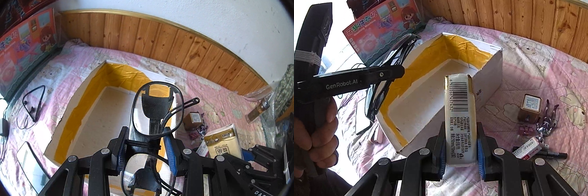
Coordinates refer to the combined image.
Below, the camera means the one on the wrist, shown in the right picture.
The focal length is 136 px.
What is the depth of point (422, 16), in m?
0.79
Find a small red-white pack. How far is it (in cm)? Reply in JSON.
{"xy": [528, 148], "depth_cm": 21.4}
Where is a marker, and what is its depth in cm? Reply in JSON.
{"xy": [551, 153], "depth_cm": 21.8}
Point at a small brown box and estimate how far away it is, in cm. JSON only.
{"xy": [530, 108], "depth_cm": 26.3}
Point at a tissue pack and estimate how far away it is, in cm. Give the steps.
Pixel: (460, 115)
Edges: (444, 120), (476, 119)
Size in pixels = sqrt((476 - 444)^2 + (120 - 119)^2) = 32 px
True size: about 2.3 cm
Depth = focal length * true size / size in pixels = 136 * 2.3 / 32 = 9.8 cm
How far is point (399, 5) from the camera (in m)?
0.64
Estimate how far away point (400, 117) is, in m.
0.37
